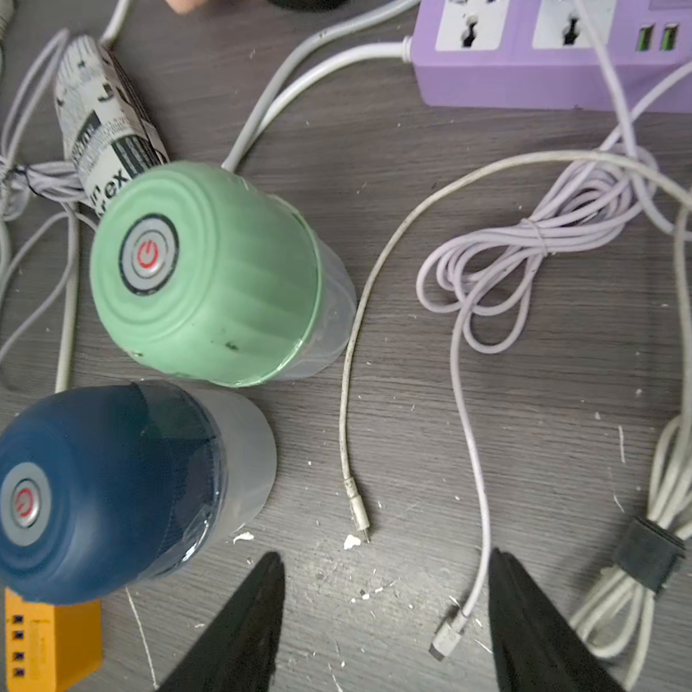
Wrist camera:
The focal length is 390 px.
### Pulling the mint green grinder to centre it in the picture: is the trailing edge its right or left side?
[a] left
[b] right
a

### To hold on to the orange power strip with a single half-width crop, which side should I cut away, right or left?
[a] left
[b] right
b

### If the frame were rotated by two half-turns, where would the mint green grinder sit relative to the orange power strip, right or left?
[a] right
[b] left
a

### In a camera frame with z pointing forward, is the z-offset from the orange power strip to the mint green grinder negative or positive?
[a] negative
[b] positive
a

